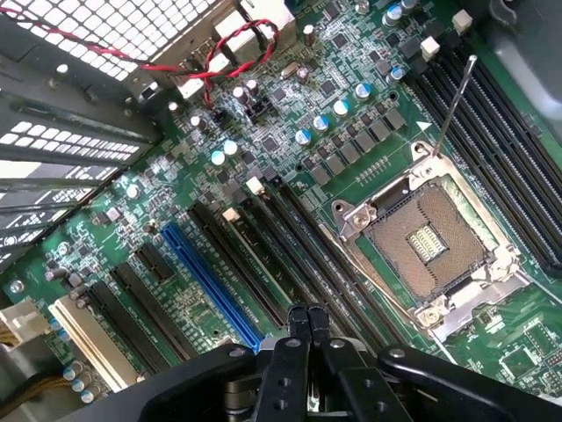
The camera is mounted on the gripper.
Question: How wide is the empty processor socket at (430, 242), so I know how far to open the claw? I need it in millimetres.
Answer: 49mm.

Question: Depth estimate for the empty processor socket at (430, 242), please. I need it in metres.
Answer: 0.20m.

